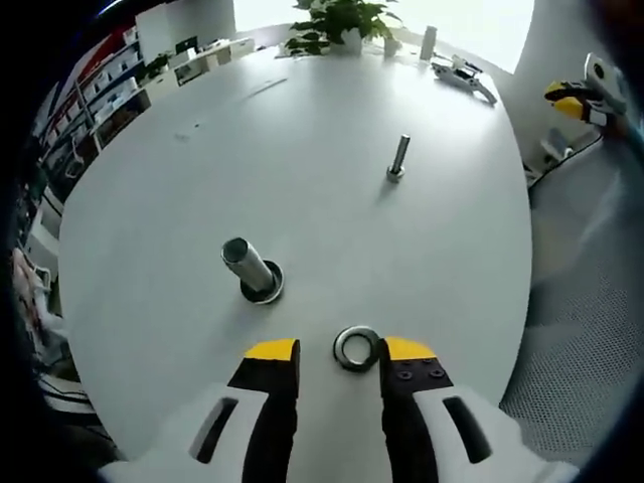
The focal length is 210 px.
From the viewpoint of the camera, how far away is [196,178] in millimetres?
230

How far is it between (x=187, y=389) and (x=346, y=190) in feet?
0.827

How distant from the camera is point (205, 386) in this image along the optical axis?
0.407ft

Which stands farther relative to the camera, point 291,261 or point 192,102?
point 192,102

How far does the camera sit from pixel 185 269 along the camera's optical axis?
0.565 ft

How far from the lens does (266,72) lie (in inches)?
17.51

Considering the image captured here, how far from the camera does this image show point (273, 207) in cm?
20.6

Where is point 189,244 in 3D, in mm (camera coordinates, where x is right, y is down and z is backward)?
(-153, -2, -185)

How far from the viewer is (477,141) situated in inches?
11.67

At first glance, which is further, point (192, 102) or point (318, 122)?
point (192, 102)

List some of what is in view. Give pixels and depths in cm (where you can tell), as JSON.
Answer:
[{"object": "steel washer", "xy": [356, 347], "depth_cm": 14.8}, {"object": "potted plant", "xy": [337, 22]}, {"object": "white table", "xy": [302, 151], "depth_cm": 24.9}, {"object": "thick metal stud", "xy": [252, 270], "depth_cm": 12.1}, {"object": "thinner upright bolt", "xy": [398, 159], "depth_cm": 20.0}]

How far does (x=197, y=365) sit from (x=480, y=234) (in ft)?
1.017

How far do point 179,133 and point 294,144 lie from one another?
27.8 cm

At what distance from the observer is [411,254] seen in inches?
7.34

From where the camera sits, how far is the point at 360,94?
347 millimetres

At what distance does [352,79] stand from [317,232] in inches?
17.23

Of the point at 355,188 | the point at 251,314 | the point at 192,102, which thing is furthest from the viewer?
the point at 192,102

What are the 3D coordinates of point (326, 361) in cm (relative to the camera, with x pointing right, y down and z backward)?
(-0.7, 8.7, -14.3)
